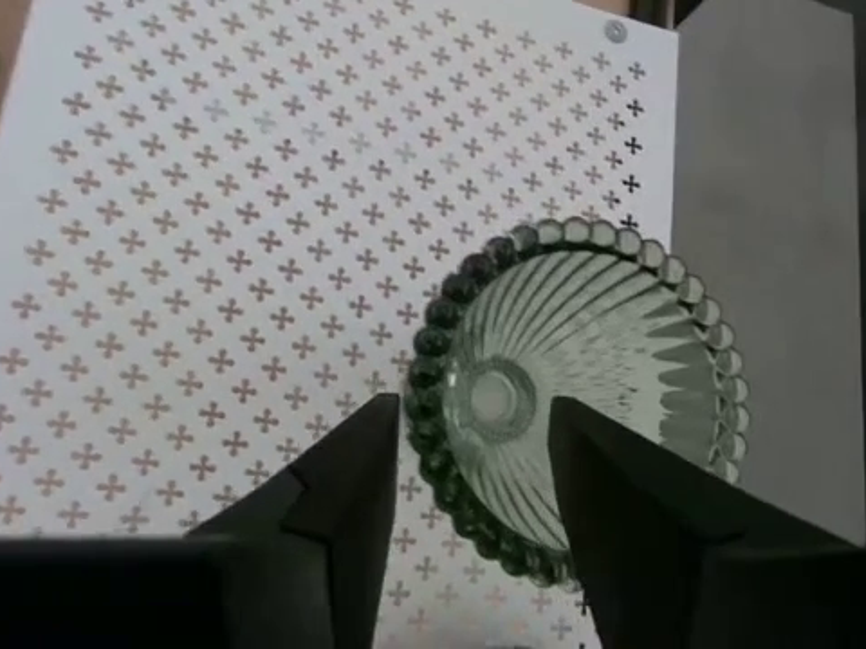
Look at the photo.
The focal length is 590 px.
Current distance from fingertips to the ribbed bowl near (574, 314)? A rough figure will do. Approximately 43 millimeters
